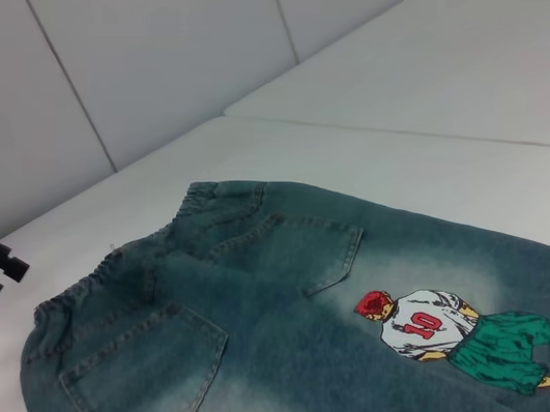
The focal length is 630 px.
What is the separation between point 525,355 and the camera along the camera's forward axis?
372 mm

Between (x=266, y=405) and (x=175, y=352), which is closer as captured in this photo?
(x=266, y=405)

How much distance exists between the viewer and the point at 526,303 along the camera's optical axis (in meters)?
0.407

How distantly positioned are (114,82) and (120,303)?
487mm

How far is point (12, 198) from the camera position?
2.992ft

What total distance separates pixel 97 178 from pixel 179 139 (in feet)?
0.468

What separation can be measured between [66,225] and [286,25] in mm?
516

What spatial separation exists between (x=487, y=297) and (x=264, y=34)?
0.754 metres

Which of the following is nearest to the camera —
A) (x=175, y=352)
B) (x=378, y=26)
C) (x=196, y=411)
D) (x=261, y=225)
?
(x=196, y=411)

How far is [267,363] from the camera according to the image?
422mm

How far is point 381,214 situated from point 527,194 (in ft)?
0.386

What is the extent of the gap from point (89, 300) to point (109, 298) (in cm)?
2.2

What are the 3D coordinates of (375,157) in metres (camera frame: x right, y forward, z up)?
(0.109, 0.682, 0.052)

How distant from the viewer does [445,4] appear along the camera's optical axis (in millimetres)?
1109

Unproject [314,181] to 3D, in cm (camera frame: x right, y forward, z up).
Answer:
(4.3, 68.4, 2.7)

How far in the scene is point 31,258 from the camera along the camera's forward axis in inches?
30.61

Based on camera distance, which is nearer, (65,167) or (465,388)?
(465,388)

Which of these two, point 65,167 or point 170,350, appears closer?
point 170,350

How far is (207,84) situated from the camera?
103.8cm

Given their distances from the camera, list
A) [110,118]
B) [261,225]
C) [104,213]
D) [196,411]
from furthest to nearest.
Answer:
[110,118]
[104,213]
[261,225]
[196,411]

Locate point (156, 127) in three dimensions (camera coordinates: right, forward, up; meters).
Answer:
(-0.191, 1.008, 0.126)

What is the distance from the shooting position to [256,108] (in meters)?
1.002

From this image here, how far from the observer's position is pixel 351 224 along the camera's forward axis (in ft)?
1.824
